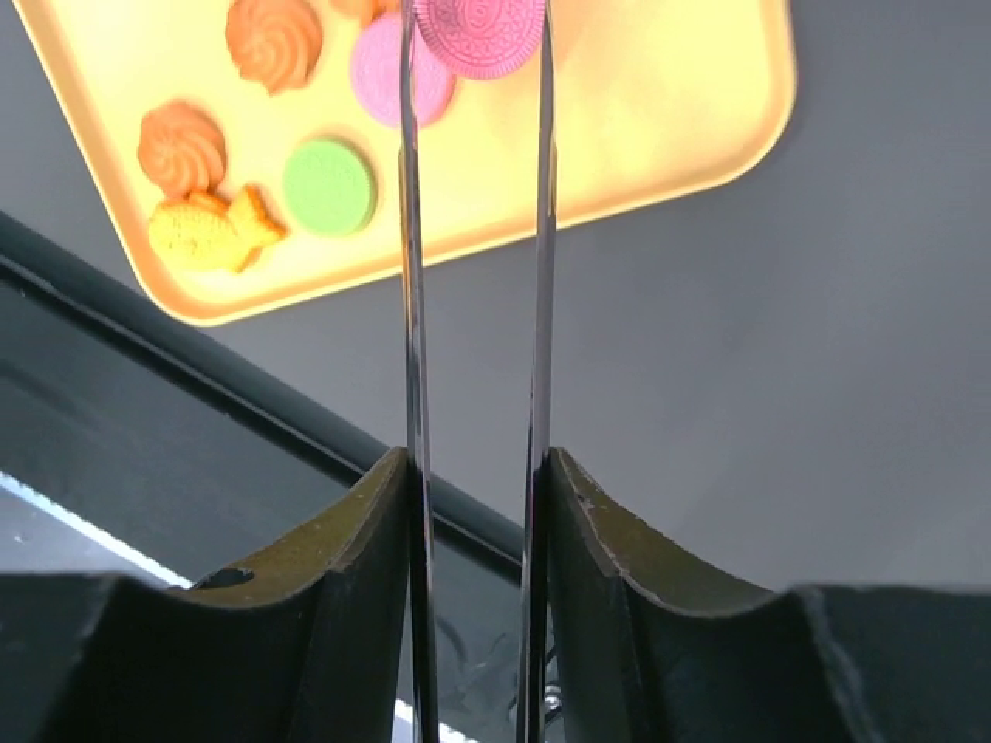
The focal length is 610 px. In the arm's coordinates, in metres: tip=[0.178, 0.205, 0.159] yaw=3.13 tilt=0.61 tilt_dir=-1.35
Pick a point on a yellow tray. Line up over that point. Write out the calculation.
Yellow tray: at (675, 89)
Going straight down, the gripper lands at: (531, 336)
Gap right in the image ≈ 0.056 m
Gap up in the image ≈ 0.107 m
Image right, in the arm's axes = (cos(yaw), sin(yaw)) = (cos(3.13), sin(3.13)) = (-1.000, 0.012)
Image up, in the arm's axes = (-sin(yaw), cos(yaw)) = (-0.012, -1.000)
Move = gap right × image right + gap up × image up = 0.056 × (-1.000, 0.012) + 0.107 × (-0.012, -1.000) = (-0.057, -0.106) m
Target = tip + move = (0.178, 0.205) + (-0.057, -0.106) = (0.121, 0.099) m
Distance to move = √((-0.057)² + (-0.106)²) = 0.120 m
Lined up before the move (within 0.02 m)? 0.120 ≥ 0.02, so no
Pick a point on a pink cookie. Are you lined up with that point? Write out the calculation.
Pink cookie: at (377, 54)
Going straight down, the gripper lands at: (531, 336)
Gap right in the image ≈ -0.067 m
Gap up in the image ≈ 0.120 m
Image right, in the arm's axes = (cos(yaw), sin(yaw)) = (cos(3.13), sin(3.13)) = (-1.000, 0.012)
Image up, in the arm's axes = (-sin(yaw), cos(yaw)) = (-0.012, -1.000)
Move = gap right × image right + gap up × image up = -0.067 × (-1.000, 0.012) + 0.120 × (-0.012, -1.000) = (0.066, -0.121) m
Target = tip + move = (0.178, 0.205) + (0.066, -0.121) = (0.244, 0.084) m
Distance to move = √(0.066² + (-0.121)²) = 0.138 m
Lined up (within 0.02 m)? 0.138 ≥ 0.02, so no
